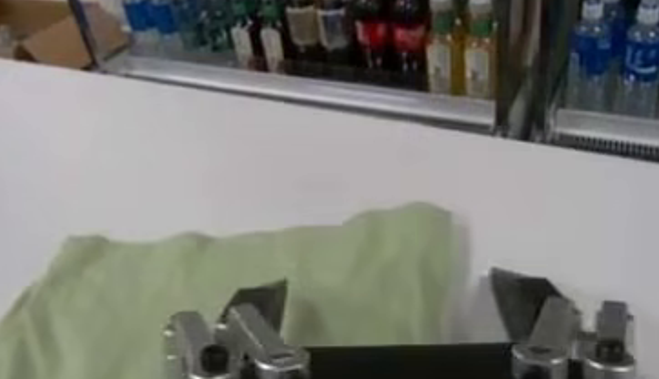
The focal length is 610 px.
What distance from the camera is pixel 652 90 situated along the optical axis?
3.027 feet

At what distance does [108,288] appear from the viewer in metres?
0.256

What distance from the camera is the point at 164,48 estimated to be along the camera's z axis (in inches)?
54.24

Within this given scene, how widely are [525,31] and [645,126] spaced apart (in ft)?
0.799

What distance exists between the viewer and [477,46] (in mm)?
1026

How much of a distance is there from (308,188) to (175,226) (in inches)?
2.48

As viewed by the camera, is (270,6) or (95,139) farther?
(270,6)

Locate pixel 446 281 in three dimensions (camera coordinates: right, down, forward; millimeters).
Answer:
(44, 34, 226)

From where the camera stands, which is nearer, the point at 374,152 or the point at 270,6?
the point at 374,152

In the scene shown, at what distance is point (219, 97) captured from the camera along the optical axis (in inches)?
14.62

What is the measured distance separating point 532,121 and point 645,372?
85.8cm

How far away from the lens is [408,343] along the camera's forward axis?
0.206m

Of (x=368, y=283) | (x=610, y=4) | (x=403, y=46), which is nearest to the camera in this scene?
(x=368, y=283)

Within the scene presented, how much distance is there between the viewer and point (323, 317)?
22.3cm

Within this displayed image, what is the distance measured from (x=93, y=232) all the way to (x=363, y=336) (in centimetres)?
14.7

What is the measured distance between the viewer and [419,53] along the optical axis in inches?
42.98

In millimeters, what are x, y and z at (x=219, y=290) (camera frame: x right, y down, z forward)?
(-43, 40, 245)

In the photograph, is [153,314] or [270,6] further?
[270,6]

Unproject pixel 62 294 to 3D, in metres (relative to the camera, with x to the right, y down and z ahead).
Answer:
(-0.109, 0.043, 0.258)

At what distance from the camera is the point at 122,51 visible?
1.454m

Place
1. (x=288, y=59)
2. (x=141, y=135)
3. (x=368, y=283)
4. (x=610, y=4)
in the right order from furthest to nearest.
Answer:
1. (x=288, y=59)
2. (x=610, y=4)
3. (x=141, y=135)
4. (x=368, y=283)

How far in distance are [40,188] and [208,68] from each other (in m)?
1.001

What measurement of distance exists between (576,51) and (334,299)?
0.851 m
